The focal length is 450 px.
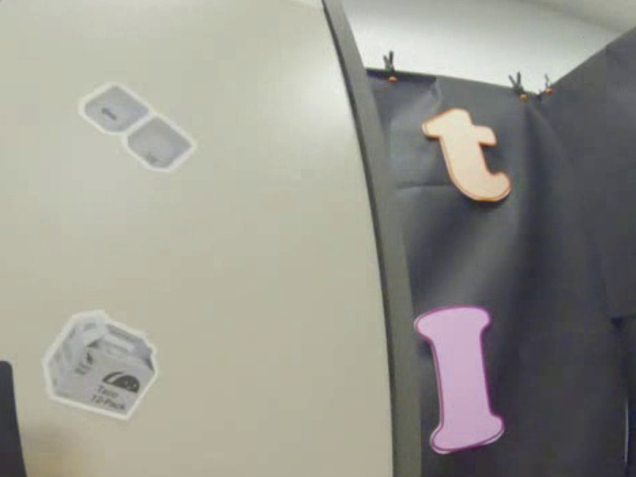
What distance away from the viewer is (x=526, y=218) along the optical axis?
93.3cm

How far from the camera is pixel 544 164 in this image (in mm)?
1017

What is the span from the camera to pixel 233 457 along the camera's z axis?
20.5 centimetres

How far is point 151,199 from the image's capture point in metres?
0.243

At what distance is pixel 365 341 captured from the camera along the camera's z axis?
9.83 inches

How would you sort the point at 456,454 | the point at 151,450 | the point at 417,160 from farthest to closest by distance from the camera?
the point at 417,160 > the point at 456,454 > the point at 151,450

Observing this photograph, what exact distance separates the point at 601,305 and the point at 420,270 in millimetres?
474

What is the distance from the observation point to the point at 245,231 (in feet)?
0.829

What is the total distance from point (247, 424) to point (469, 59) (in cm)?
130.2

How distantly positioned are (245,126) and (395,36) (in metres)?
1.108

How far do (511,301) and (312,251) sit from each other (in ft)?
2.382

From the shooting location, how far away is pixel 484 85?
3.669 feet

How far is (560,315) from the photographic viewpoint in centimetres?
85.1

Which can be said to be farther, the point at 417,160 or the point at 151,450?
the point at 417,160

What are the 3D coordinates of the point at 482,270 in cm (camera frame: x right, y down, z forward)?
(34.3, 5.9, 86.5)

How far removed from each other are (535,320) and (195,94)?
33.01 inches

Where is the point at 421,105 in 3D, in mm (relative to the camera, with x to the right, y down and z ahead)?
(266, -395, 1051)

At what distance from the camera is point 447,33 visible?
46.88 inches

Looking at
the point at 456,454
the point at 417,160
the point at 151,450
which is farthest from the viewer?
the point at 417,160

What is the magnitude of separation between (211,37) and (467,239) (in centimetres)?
73.0

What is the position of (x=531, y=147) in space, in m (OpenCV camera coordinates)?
(0.557, -0.300, 1.033)

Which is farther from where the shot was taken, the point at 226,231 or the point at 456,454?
the point at 456,454

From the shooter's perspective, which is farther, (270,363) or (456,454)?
(456,454)
